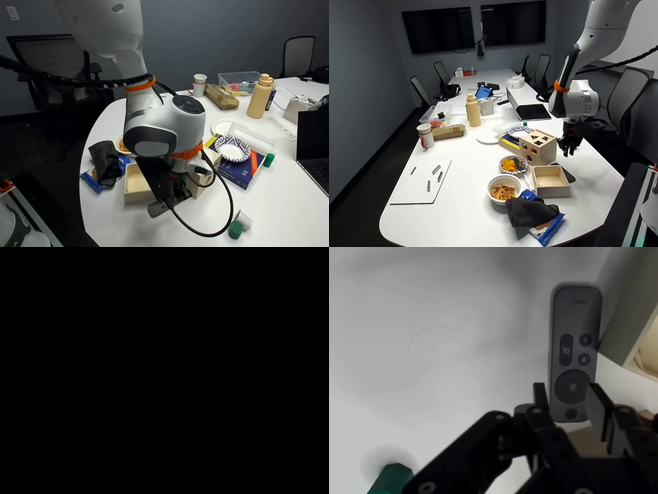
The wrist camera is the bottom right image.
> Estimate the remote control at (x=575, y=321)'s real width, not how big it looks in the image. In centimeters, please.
Measured across, the remote control at (x=575, y=321) comes to 4.9 cm.
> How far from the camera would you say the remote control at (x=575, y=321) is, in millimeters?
The z-distance from the camera to the remote control at (x=575, y=321) is 240 mm.
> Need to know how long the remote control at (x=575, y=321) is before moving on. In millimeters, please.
The length of the remote control at (x=575, y=321) is about 143 mm.
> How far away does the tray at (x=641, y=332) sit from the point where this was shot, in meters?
Seen from the camera, the tray at (x=641, y=332) lies at a depth of 0.192 m.
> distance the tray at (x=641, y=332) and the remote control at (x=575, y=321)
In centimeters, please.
A string stretched from the tray at (x=641, y=332) to the remote control at (x=575, y=321) would measure 6.5 cm.
